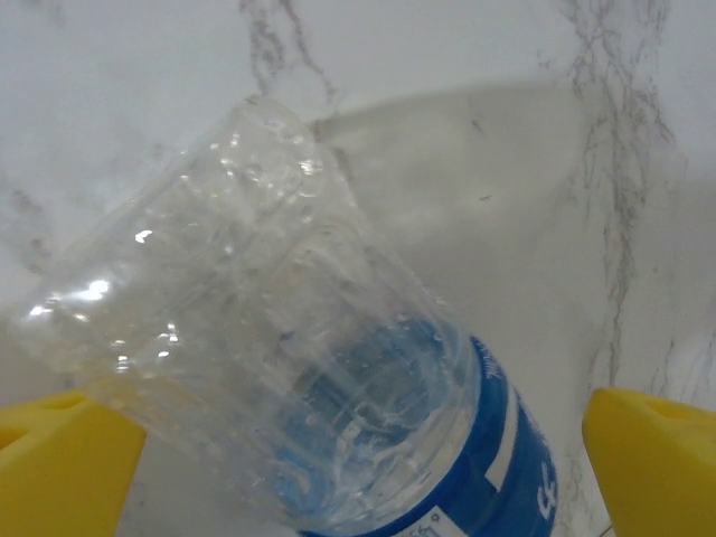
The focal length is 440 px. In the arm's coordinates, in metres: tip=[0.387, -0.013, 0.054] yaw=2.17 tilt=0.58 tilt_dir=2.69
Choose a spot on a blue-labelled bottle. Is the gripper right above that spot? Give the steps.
Blue-labelled bottle: pixel (237, 312)
Where the gripper would land: (316, 360)
Gap right in the picture ~ -0.016 m
Gap up in the picture ~ 0.012 m
Picture right, in the arm's axes = (cos(yaw), sin(yaw)) = (cos(2.17), sin(2.17)) = (-0.564, 0.826)
Picture up, in the arm's axes = (-sin(yaw), cos(yaw)) = (-0.826, -0.564)
Move = gap right * picture right + gap up * picture up = -0.016 * (-0.564, 0.826) + 0.012 * (-0.826, -0.564) = (-0.001, -0.020) m
Target = tip + move = (0.387, -0.013) + (-0.001, -0.020) = (0.386, -0.033) m
Length of the move = sqrt((-0.001)**2 + (-0.020)**2) = 0.02002 m
Lined up (within 0.02 m)? 0.02002 >= 0.02, so no
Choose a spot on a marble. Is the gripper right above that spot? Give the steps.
Marble: pixel (523, 142)
Where the gripper would land: (316, 360)
Gap right in the picture ~ 0.090 m
Gap up in the picture ~ 0.059 m
Picture right, in the arm's axes = (cos(yaw), sin(yaw)) = (cos(2.17), sin(2.17)) = (-0.564, 0.826)
Picture up, in the arm's axes = (-sin(yaw), cos(yaw)) = (-0.826, -0.564)
Move = gap right * picture right + gap up * picture up = 0.090 * (-0.564, 0.826) + 0.059 * (-0.826, -0.564) = (-0.099, 0.041) m
Target = tip + move = (0.387, -0.013) + (-0.099, 0.041) = (0.288, 0.028) m
Length of the move = sqrt((-0.099)**2 + 0.041**2) = 0.107 m
Lined up (within 0.02 m)? 0.107 >= 0.02, so no
